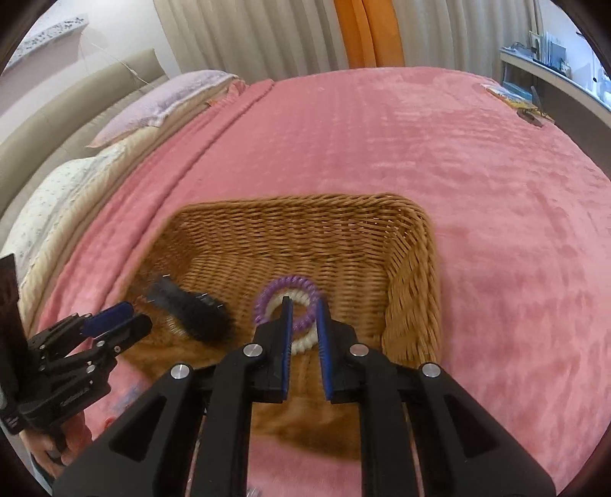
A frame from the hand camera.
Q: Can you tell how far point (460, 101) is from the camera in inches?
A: 17.4
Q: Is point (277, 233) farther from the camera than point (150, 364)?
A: yes
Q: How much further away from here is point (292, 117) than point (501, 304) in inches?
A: 15.3
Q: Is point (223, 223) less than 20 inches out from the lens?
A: yes
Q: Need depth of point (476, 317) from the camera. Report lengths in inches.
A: 6.0
